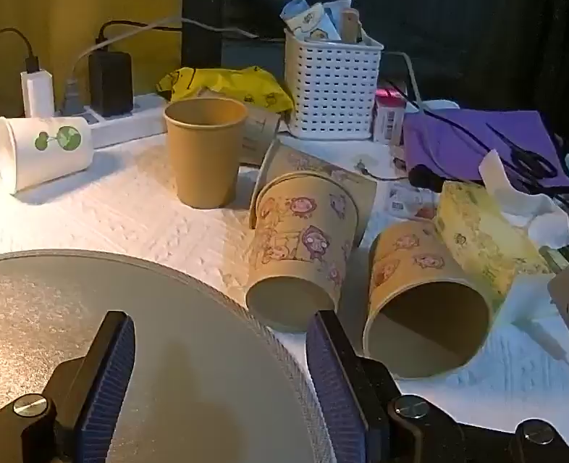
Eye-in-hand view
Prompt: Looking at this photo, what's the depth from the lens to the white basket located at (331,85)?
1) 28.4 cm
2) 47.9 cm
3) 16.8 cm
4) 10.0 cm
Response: 2) 47.9 cm

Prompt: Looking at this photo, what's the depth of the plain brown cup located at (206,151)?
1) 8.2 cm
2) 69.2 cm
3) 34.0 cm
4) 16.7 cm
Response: 3) 34.0 cm

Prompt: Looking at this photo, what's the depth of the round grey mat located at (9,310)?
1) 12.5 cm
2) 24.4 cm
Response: 2) 24.4 cm

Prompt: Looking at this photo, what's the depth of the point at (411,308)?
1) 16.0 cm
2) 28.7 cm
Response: 2) 28.7 cm

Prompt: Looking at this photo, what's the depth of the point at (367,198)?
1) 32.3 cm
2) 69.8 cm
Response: 1) 32.3 cm

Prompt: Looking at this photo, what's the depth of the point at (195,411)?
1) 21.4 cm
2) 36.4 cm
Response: 1) 21.4 cm

